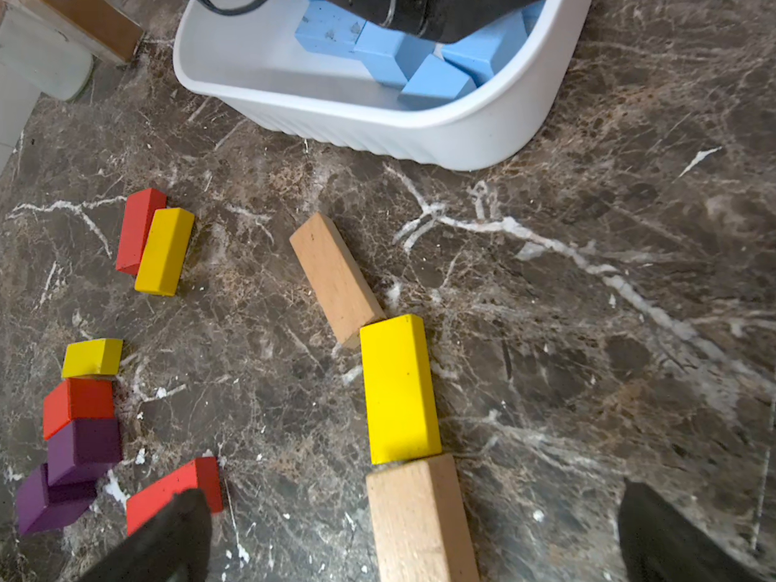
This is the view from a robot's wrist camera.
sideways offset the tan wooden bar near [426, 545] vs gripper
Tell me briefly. Looks like 0.004 metres right.
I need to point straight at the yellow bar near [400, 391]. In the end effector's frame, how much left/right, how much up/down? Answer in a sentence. Aligning the claw with the yellow bar near [400, 391] in the end effector's frame takes 0.007 metres left and 0.045 metres down.
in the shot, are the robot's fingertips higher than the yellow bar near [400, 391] No.
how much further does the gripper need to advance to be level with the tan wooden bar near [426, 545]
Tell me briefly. Roughly 0.035 metres.
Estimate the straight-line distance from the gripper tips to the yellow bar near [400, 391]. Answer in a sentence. The fingertips are 0.098 metres from the yellow bar near [400, 391].
